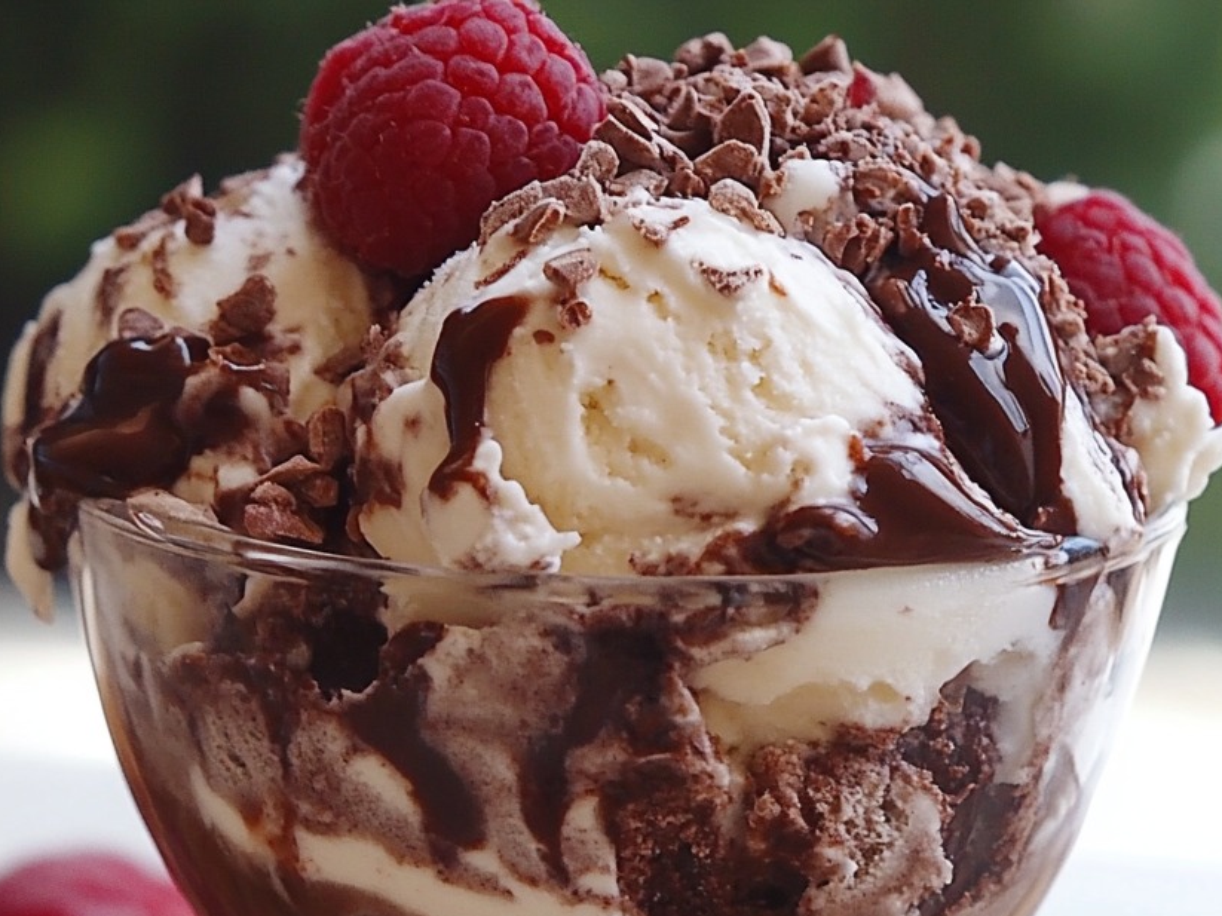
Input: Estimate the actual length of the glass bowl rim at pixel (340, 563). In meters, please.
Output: Approximately 0.092 m.
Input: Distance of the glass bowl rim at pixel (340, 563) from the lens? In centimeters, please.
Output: Approximately 27.5 cm.
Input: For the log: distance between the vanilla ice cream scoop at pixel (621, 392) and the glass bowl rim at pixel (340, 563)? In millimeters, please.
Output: About 31 mm, straight-line.
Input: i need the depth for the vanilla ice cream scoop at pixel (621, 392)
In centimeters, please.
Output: It's 28.9 cm away.
